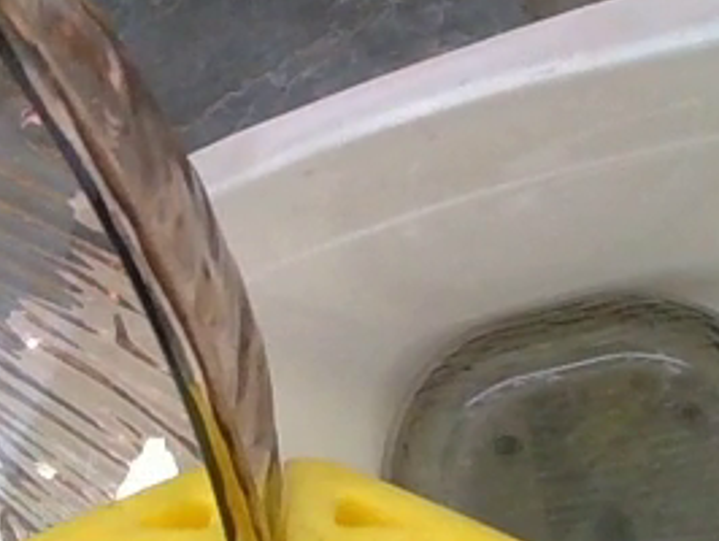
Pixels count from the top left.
What is the distance between the camera and the spot at x=174, y=120? Answer in centimetres. Tell me briefly. -> Estimated at 50.7 cm.
Depth to the spot at x=179, y=4, please. Answer in centimetres. Tell me briefly. -> Close to 52.3 cm.
Along the viewing direction, how far away is the spot at x=617, y=482? Answer in centimetres. Tell me briefly. -> 36.6 cm.
What's the camera's distance to the spot at x=590, y=493? Answer in centimetres. Tell me briefly. -> Roughly 37.0 cm.
What's the length of the vector from the spot at x=174, y=120 to the spot at x=377, y=123? Answer in centimetres. Tell me briefly. -> roughly 28.7 cm
The spot at x=552, y=196 is how far from the camera? Answer in centimetres. Tell me briefly. -> Around 28.1 cm.
what depth is the spot at x=477, y=534 at
Answer in centimetres. Tell me briefly. -> Estimated at 8.1 cm.
Let me know the depth of the spot at x=377, y=123. Answer in centimetres. Tell me briefly. -> 23.9 cm, roughly.
